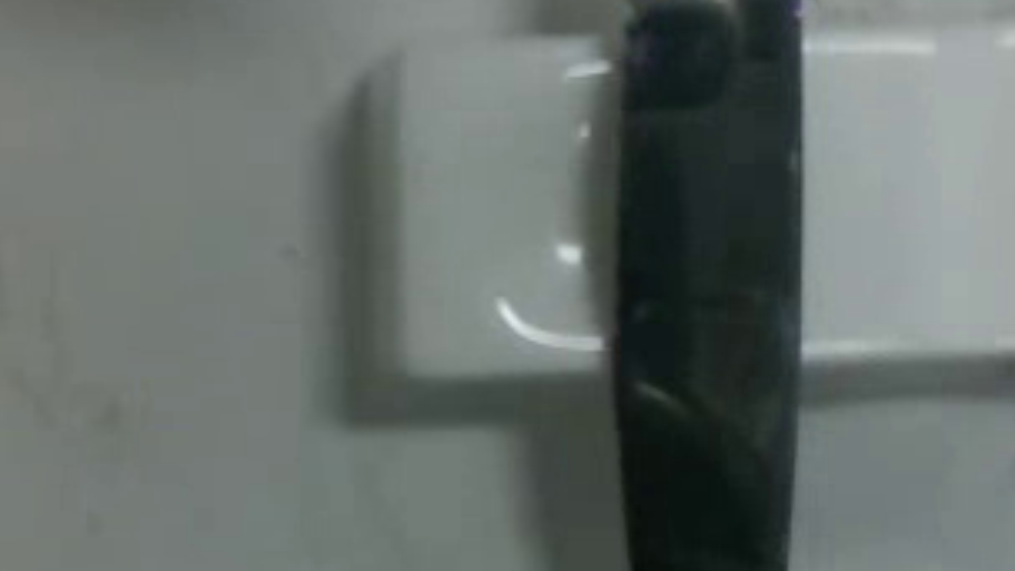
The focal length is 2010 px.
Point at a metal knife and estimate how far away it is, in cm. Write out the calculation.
Position in the image: (706, 245)
Edge pixels: (622, 471), (792, 475)
Size in the image = √((792 - 622)² + (475 - 471)²) = 170 px
Physical size ≈ 1.6 cm
Depth = focal length × physical size / size in the image = 2010 × 1.6 / 170 = 18.9 cm
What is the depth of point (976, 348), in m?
0.192
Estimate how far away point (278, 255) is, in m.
0.202
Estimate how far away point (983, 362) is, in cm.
20.5
